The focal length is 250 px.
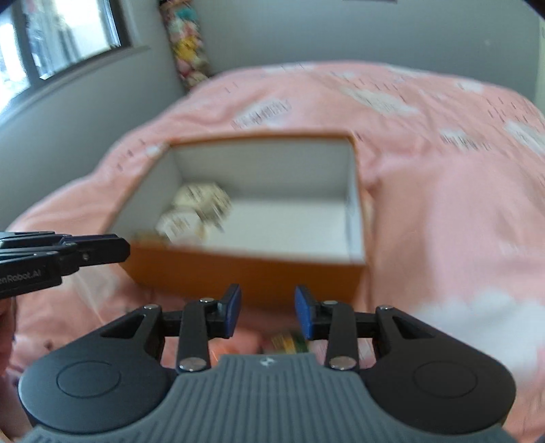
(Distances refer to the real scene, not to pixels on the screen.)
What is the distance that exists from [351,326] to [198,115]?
30.15 inches

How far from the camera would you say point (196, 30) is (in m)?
1.61

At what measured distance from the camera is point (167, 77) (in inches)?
70.23

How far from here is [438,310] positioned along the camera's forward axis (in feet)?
0.60

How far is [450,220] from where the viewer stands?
22.5 cm

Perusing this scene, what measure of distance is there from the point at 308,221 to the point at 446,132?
1.566 feet

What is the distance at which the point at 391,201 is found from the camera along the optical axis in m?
0.31

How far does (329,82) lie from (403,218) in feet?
1.83

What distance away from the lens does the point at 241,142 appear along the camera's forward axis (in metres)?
0.38

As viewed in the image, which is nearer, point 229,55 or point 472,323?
point 472,323

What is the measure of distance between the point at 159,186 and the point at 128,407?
15.35 inches

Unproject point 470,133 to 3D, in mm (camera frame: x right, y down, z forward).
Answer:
(544, -262, 492)

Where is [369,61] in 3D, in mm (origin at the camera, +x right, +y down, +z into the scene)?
(797, -1333, 1584)

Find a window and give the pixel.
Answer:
(61, 37)

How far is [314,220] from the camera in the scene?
388mm

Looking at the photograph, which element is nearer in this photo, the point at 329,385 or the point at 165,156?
the point at 329,385

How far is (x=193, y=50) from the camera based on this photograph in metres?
1.72

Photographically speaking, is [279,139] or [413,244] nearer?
[413,244]
